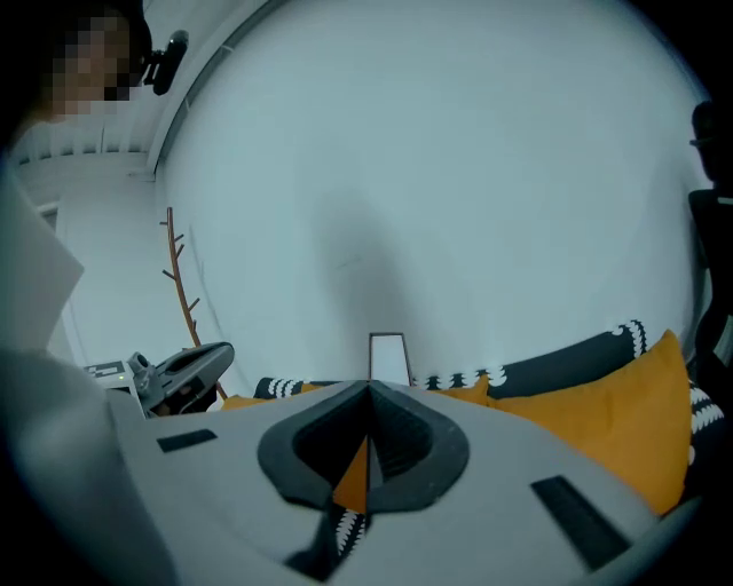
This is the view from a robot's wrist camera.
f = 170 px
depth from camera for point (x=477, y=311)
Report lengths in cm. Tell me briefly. Point (x=477, y=311) is at a depth of 38.6 cm.
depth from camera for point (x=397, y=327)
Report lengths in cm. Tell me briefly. Point (x=397, y=327) is at a depth of 46.8 cm.
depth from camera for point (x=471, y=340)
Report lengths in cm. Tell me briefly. Point (x=471, y=340) is at a depth of 40.5 cm.
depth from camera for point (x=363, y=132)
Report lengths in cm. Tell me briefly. Point (x=363, y=132) is at a depth of 36.0 cm.
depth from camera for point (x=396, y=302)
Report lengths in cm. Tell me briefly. Point (x=396, y=302) is at a depth of 45.3 cm.
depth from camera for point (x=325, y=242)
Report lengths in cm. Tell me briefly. Point (x=325, y=242) is at a depth of 48.0 cm.
